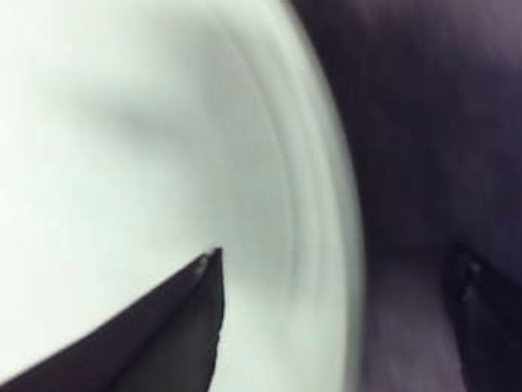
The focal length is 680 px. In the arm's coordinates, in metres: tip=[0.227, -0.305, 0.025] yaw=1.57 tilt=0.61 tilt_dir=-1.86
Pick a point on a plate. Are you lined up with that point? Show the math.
Plate: at (71, 115)
Spot straight below the gripper: (354, 258)
Gap right in the picture ≈ -0.081 m
Gap up in the picture ≈ 0.022 m
Picture right, in the arm's axes = (cos(yaw), sin(yaw)) = (cos(1.57), sin(1.57)) = (0.001, 1.000)
Picture up, in the arm's axes = (-sin(yaw), cos(yaw)) = (-1.000, 0.001)
Move = gap right * picture right + gap up * picture up = -0.081 * (0.001, 1.000) + 0.022 * (-1.000, 0.001) = (-0.022, -0.081) m
Target = tip + move = (0.227, -0.305) + (-0.022, -0.081) = (0.205, -0.386) m
Distance to move = sqrt((-0.022)^2 + (-0.081)^2) = 0.084 m
Lined up (within 0.02 m)? 0.084 >= 0.02, so no
